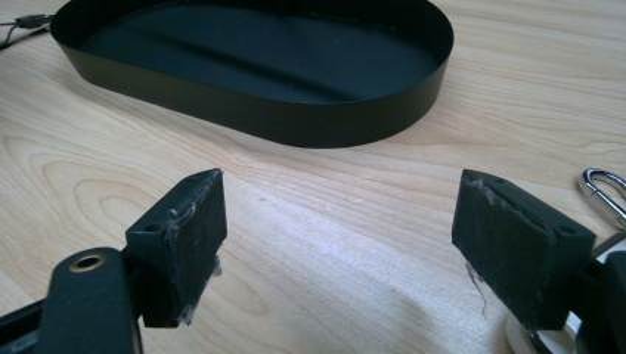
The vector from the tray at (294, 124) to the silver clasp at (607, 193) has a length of 14.9 cm.
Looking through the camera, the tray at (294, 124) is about 16.5 cm away.
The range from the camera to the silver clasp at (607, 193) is 14.5 cm.
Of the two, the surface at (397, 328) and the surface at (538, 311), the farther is the surface at (397, 328).
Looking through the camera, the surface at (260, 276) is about 12.9 cm away.
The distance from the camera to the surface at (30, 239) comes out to 14.5 cm.
